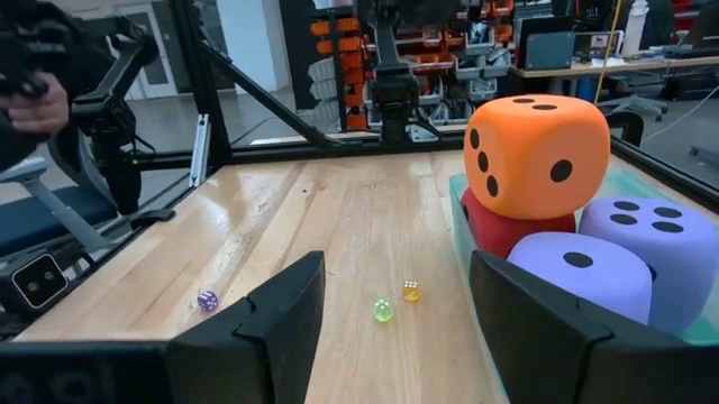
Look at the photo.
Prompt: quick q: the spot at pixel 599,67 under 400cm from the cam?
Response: yes

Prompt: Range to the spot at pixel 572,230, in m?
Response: 0.286m

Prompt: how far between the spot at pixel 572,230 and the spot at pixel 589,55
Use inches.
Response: 90.7in

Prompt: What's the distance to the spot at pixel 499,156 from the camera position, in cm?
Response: 25.9cm

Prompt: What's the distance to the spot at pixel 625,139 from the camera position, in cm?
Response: 66.1cm

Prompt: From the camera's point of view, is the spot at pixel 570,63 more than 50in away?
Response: yes

